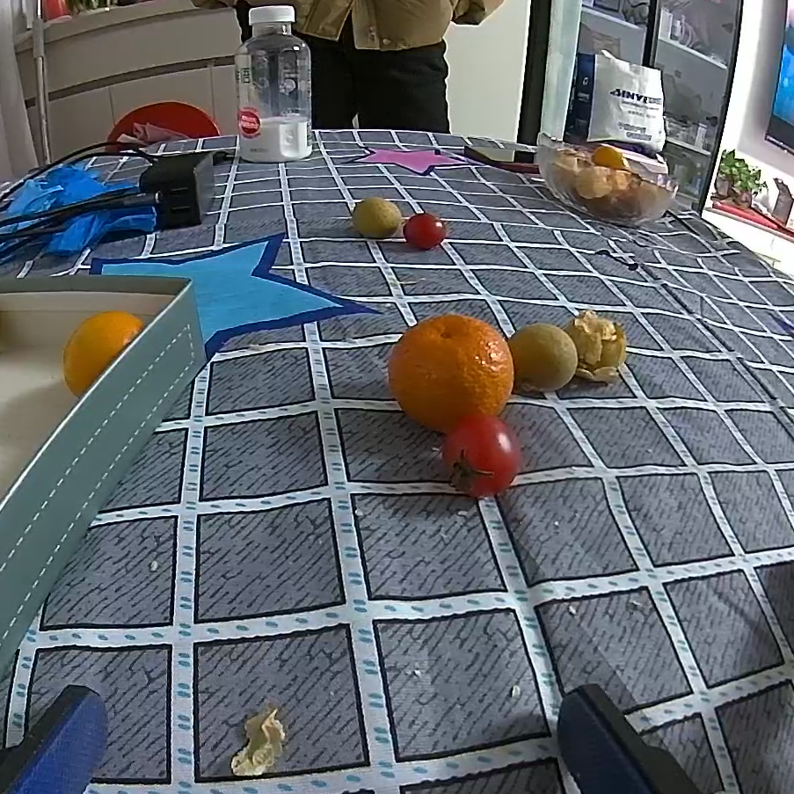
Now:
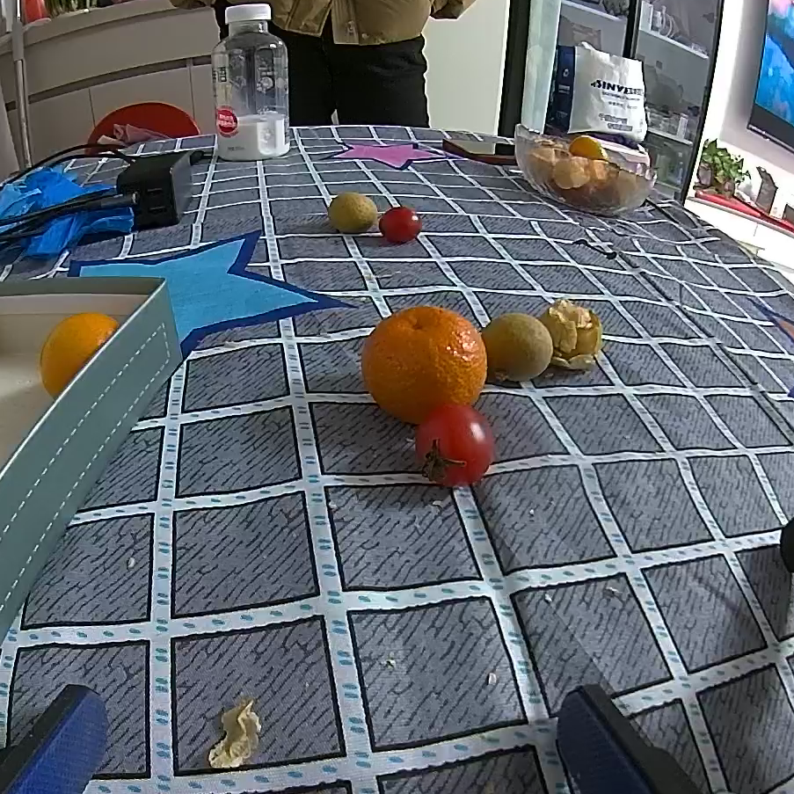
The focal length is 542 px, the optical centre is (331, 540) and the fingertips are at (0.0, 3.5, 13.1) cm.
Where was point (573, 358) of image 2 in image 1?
[597, 369]
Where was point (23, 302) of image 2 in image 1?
[44, 299]
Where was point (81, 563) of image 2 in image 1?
[103, 564]
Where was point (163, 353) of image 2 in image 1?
[187, 355]
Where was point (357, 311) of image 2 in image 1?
[382, 317]
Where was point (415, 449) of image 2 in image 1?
[442, 458]
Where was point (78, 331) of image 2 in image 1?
[104, 330]
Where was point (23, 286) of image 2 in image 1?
[44, 282]
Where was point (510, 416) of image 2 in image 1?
[535, 427]
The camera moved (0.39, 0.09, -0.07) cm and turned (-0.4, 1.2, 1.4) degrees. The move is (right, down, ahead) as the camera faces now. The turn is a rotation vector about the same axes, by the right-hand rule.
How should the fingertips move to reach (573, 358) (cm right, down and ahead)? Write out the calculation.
Match in image 1: (597, 369)
Lens distortion: too large to triangulate
Depth by eye ~ 18.4 cm
Right of the camera ~ 9.3 cm
Down from the camera ~ -7.0 cm
From the fingertips = (right, down, depth) - fingertips = (9.3, -7.0, 18.4) - (0.0, 3.5, 13.1) = (9.3, -10.5, 5.3) cm
Between the fingers? no
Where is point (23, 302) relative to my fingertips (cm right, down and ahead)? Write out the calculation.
Match in image 1: (44, 299)
Lens distortion: too large to triangulate
Depth by eye ~ 18.1 cm
Right of the camera ~ -12.7 cm
Down from the camera ~ -9.8 cm
From the fingertips = (right, down, depth) - fingertips = (-12.7, -9.8, 18.1) - (0.0, 3.5, 13.1) = (-12.7, -13.3, 5.0) cm
Between the fingers? no
